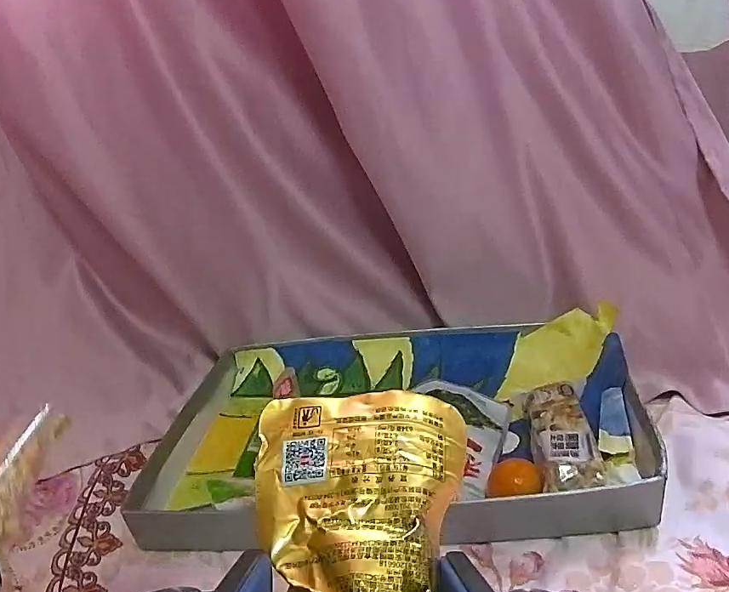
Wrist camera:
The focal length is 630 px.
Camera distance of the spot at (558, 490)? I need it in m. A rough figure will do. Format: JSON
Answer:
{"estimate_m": 0.35}
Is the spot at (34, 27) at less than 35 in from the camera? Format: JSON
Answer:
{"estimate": true}
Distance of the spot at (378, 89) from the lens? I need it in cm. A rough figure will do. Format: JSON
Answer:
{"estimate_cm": 53}
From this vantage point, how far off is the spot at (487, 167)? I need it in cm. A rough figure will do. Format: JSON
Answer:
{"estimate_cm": 57}
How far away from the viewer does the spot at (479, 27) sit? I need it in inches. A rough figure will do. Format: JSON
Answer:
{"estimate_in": 22}
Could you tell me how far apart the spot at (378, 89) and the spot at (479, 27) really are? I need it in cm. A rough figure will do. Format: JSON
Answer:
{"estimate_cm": 12}
